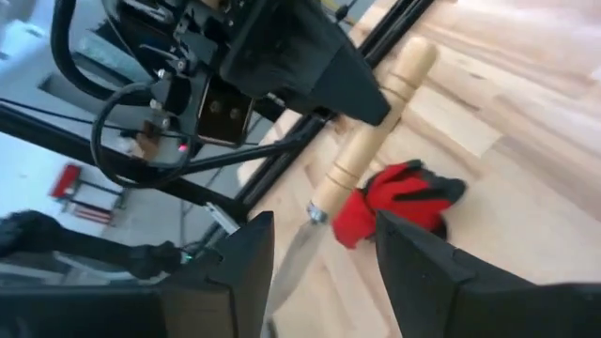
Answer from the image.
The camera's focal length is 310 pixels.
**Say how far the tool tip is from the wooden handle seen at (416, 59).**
around 82 mm

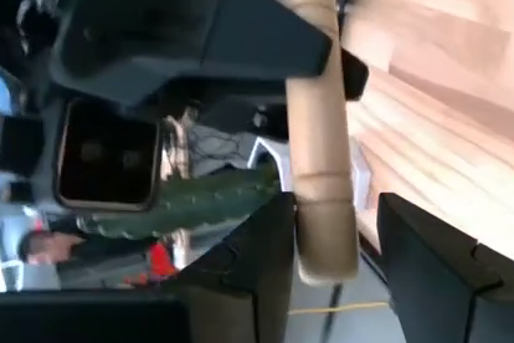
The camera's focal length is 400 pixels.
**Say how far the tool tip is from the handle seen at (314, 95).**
around 33 mm

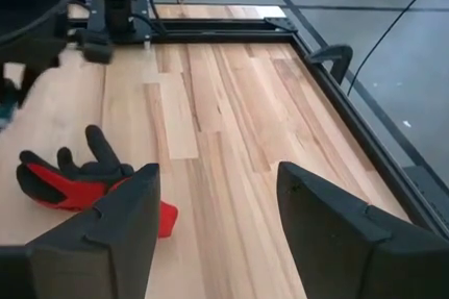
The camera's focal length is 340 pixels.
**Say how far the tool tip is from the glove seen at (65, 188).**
around 291 mm

